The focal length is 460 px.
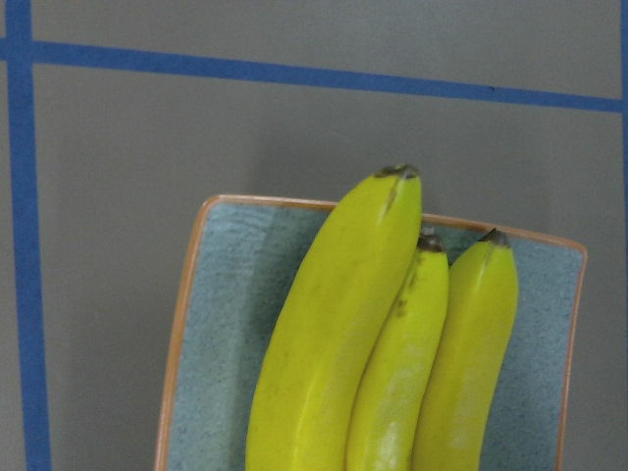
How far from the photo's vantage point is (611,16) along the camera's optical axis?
0.348m

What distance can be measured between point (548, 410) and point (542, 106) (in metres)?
0.204

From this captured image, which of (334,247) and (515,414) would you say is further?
(515,414)

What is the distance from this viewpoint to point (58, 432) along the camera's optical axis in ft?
0.701

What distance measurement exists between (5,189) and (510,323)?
0.231 meters

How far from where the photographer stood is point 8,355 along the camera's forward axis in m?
0.206

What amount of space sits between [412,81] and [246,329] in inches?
7.36

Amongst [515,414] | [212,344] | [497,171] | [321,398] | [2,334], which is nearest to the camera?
[321,398]

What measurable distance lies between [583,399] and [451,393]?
0.745 ft

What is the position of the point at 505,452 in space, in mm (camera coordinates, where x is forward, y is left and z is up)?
(248, -105, -118)

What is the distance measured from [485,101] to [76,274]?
0.266 metres

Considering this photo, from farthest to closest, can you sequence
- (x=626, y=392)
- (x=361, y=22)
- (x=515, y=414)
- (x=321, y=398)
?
(x=626, y=392), (x=361, y=22), (x=515, y=414), (x=321, y=398)

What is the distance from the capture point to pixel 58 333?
0.213 meters

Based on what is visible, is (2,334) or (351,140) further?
(351,140)

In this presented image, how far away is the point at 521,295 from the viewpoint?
9.57 inches

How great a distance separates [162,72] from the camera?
22.8cm

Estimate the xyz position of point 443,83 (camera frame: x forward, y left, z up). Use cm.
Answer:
(29.1, -8.2, 9.8)

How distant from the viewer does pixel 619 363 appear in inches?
14.05

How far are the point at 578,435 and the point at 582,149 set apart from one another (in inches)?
8.42

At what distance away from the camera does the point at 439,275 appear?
0.177 m

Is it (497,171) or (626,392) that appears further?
(626,392)

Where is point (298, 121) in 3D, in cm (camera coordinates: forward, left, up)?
(25.5, 0.9, 6.5)

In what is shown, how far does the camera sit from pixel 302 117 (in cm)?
25.6
